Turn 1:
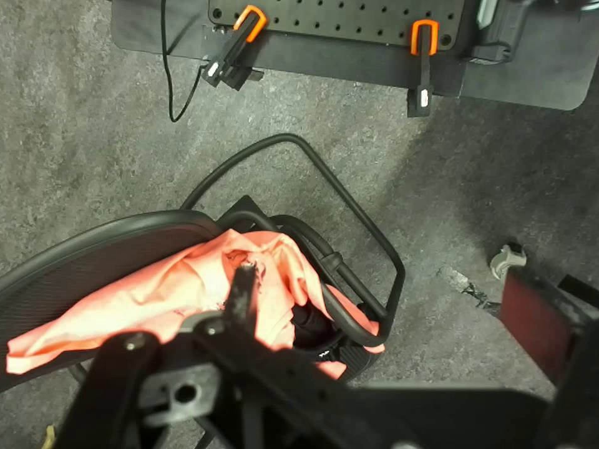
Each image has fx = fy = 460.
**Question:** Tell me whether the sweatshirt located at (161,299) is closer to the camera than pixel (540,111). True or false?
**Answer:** True

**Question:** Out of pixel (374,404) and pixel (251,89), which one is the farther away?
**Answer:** pixel (251,89)

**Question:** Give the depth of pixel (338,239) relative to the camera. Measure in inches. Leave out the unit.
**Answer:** 59

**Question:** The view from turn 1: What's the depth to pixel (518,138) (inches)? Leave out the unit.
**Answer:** 53

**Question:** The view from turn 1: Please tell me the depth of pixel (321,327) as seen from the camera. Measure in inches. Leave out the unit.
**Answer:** 35

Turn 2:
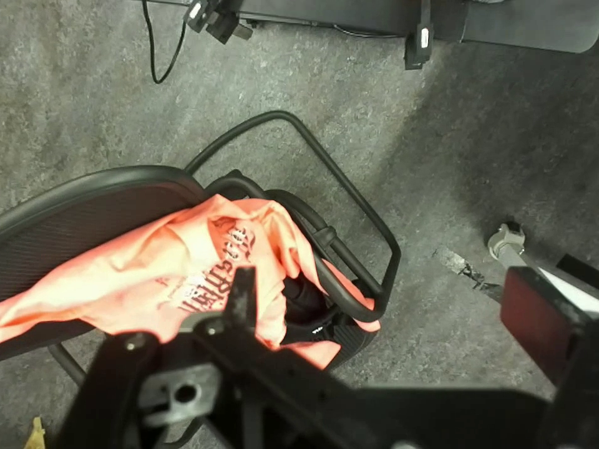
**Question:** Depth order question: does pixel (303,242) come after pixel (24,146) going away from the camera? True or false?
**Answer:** False

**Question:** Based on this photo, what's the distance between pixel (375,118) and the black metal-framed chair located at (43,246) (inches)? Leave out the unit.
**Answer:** 40

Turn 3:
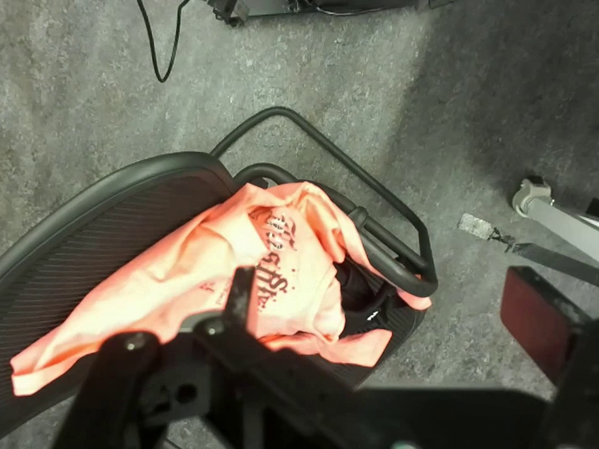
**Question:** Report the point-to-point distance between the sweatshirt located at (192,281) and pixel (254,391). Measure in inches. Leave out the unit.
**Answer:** 19

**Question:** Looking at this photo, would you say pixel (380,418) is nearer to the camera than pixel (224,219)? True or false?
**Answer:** True

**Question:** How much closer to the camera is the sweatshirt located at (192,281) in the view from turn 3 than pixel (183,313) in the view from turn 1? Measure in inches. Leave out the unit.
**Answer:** 6

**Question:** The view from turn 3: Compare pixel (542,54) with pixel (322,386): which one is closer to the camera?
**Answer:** pixel (322,386)

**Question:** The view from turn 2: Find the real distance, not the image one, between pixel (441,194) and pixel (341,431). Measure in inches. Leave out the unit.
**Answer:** 54

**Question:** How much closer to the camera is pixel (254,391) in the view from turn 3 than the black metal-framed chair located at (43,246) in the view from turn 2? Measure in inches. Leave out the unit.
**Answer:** 19

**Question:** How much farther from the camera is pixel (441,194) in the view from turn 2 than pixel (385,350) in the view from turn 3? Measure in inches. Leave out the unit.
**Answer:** 15

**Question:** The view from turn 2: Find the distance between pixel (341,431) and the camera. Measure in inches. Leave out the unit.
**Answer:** 3

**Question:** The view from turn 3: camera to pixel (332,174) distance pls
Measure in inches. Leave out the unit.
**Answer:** 54

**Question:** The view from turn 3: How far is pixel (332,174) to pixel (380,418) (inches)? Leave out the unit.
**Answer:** 52

